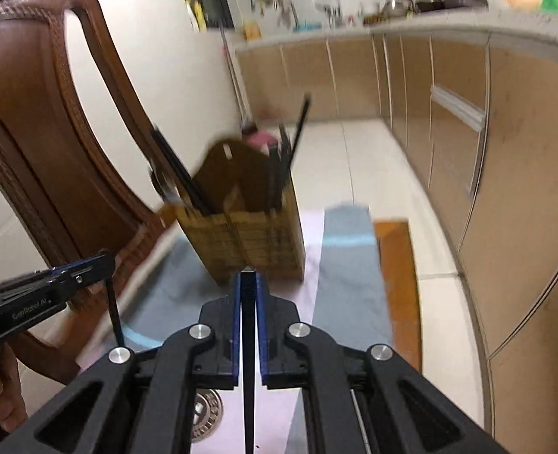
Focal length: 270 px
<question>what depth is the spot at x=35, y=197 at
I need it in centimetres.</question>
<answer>21.6</answer>
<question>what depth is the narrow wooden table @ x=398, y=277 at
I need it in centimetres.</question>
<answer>34.3</answer>
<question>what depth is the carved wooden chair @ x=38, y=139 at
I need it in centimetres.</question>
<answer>21.7</answer>
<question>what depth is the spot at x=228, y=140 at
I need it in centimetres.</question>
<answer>31.1</answer>
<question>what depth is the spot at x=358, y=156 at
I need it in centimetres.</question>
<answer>154.8</answer>
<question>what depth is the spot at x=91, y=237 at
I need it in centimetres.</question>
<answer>29.1</answer>
